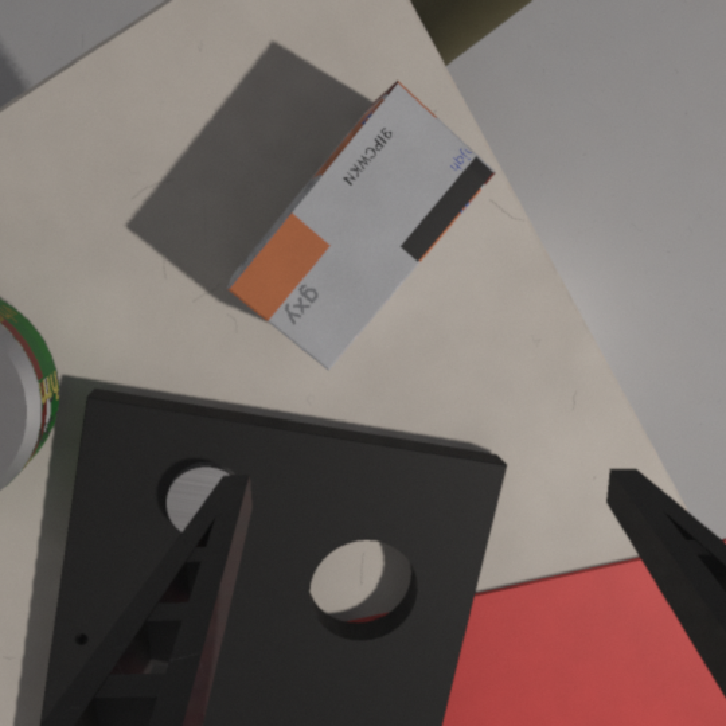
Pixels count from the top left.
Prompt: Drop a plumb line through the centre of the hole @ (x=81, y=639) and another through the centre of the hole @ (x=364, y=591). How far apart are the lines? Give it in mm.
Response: 120

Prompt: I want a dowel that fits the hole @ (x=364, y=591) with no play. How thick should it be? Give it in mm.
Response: 47

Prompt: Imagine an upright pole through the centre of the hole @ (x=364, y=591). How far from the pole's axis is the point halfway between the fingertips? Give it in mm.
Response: 126

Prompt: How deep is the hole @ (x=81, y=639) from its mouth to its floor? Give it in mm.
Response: 4

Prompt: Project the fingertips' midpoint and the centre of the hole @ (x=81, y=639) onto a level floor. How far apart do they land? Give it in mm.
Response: 172

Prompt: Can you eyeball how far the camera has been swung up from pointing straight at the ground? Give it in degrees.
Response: 14

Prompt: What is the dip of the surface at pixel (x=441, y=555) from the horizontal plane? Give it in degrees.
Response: 0

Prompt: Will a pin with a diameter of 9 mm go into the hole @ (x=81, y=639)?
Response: no

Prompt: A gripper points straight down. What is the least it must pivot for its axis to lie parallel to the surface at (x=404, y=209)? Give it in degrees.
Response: 90

